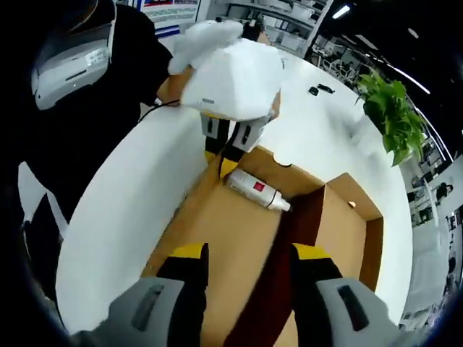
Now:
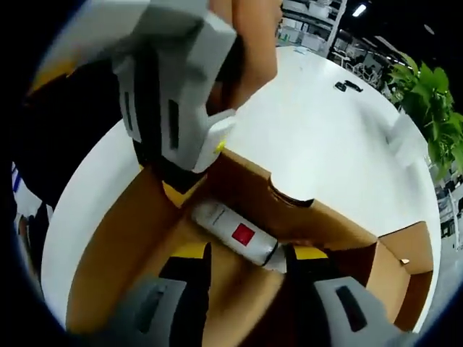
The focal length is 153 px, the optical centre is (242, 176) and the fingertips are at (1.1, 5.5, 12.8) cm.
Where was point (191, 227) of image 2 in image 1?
[225, 189]
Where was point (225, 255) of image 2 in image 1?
[244, 203]
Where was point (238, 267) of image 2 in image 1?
[252, 209]
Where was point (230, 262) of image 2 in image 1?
[247, 206]
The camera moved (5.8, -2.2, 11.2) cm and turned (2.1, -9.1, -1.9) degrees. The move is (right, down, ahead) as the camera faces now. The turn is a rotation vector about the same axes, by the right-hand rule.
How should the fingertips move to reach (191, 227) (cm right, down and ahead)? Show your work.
In image 1: (225, 189)
Lens distortion: small
With the camera's turn undone = (225, 189) rotated by (-2.1, 9.1, 1.9) degrees = (249, 194)
Disparity in x = 249 - 191 = 58 px
Pixels from centre = 249 - 242 = 7 px
Depth = (focal length * move right - pixels from centre * move ahead) / disparity = (153 * 5.8 - 7 * 11.2) / 58 = (887.4 - 78.4) / 58 = 809 / 58 = 13.9 cm
Right of the camera ≈ -5.1 cm
Down from the camera ≈ 5.0 cm
From the fingertips = (right, down, depth) - fingertips = (-5.1, 5.0, 13.9) - (1.1, 5.5, 12.8) = (-6.2, -0.5, 1.1) cm
Between the fingers? no
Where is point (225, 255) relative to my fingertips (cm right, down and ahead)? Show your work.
In image 1: (244, 203)
Lens distortion: too large to triangulate
Estimated depth ≈ 13.8 cm
Right of the camera ≈ -1.7 cm
Down from the camera ≈ 8.0 cm
From the fingertips = (right, down, depth) - fingertips = (-1.7, 8.0, 13.8) - (1.1, 5.5, 12.8) = (-2.8, 2.5, 1.0) cm
Between the fingers? no
